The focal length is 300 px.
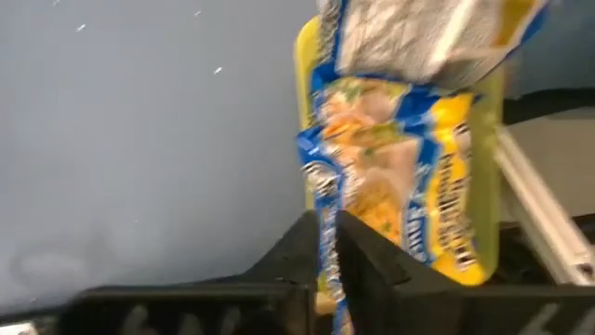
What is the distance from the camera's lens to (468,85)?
16.7cm

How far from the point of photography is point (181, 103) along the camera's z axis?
234mm

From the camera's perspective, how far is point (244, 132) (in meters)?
0.239

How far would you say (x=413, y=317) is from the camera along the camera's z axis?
0.049 m

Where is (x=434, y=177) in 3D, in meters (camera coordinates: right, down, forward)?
(0.071, 0.004, 0.158)

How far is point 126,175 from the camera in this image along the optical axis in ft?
0.785

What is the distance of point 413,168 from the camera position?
156mm

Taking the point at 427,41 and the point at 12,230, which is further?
the point at 12,230

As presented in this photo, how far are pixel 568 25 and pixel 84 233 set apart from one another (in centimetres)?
43.9

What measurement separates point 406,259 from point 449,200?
0.362 feet

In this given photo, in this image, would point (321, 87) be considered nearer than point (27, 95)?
Yes

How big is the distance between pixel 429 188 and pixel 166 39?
0.212 meters

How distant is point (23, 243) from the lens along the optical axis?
0.800 ft

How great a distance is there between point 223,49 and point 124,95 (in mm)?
85

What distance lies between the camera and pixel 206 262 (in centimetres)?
25.5

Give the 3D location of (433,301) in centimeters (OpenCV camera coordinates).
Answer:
(1.9, 1.9, 4.3)

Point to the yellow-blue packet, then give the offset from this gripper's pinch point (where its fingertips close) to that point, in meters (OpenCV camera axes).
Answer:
(409, 177), offset (0.047, -0.015, 0.046)

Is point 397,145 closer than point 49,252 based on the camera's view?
Yes
